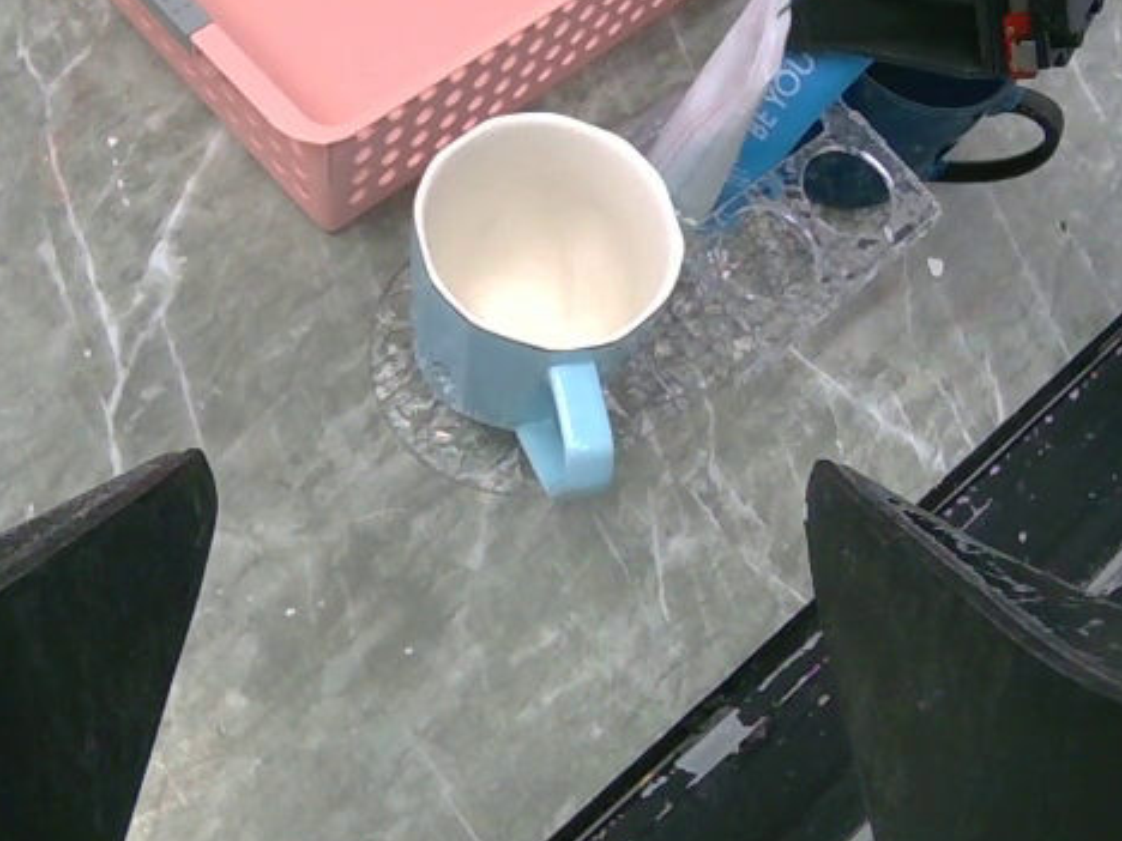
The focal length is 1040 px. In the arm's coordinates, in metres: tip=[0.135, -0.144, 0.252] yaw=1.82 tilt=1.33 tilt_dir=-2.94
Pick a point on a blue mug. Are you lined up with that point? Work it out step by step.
Blue mug: at (547, 250)
Where the gripper would land if it went straight down: (388, 691)
Error right in the image: about 0.040 m
Error up in the image: about 0.141 m
Image right, in the arm's axes = (cos(yaw), sin(yaw)) = (cos(1.82), sin(1.82)) = (-0.247, 0.969)
Image up, in the arm's axes = (-sin(yaw), cos(yaw)) = (-0.969, -0.247)
Move = error right * image right + error up * image up = 0.040 * (-0.247, 0.969) + 0.141 * (-0.969, -0.247) = (-0.147, 0.004) m
New position = tip + move = (0.135, -0.144) + (-0.147, 0.004) = (-0.012, -0.140) m
Distance to move = sqrt((-0.147)^2 + 0.004^2) = 0.147 m
Lined up (within 0.02 m)? 0.147 >= 0.02, so no
